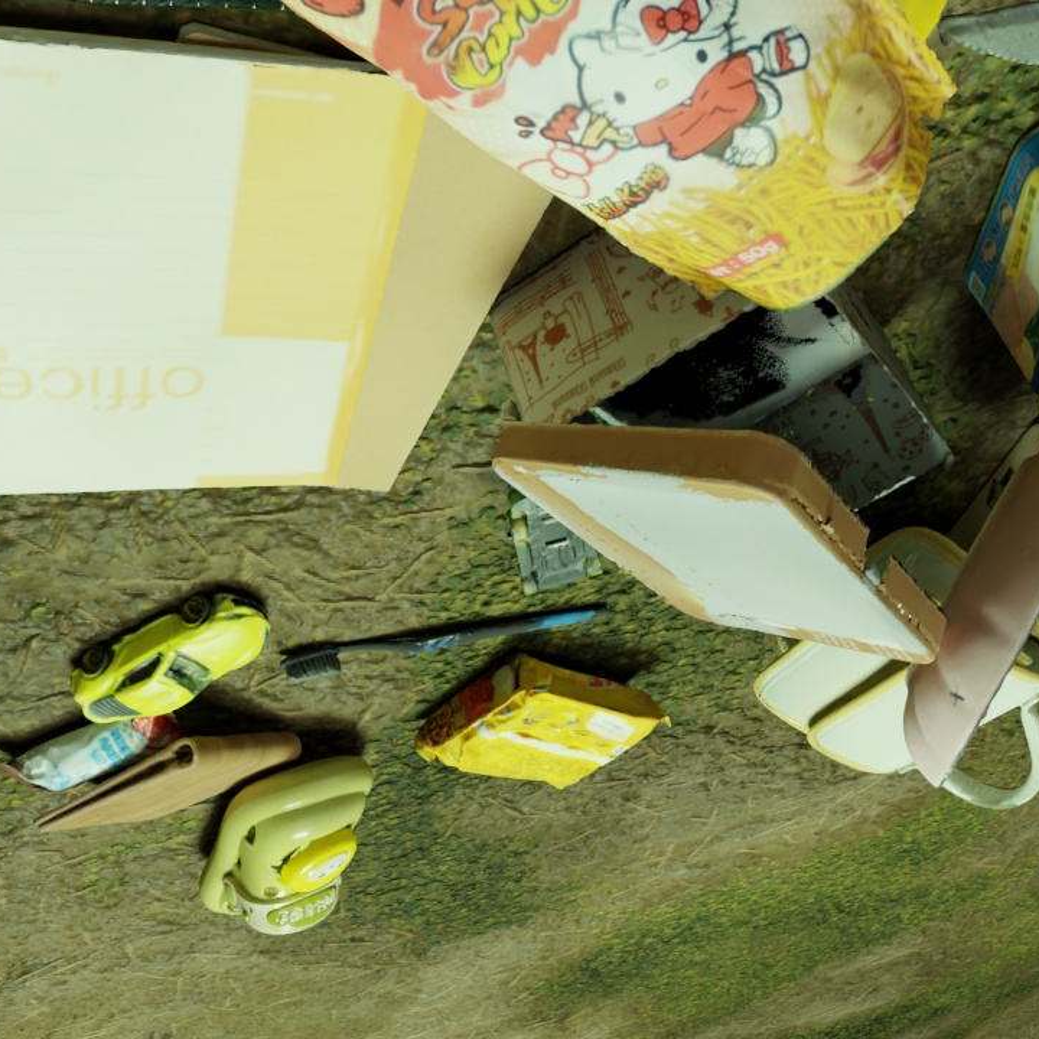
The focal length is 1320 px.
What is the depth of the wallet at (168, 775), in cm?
74.3
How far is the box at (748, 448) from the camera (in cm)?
54.3
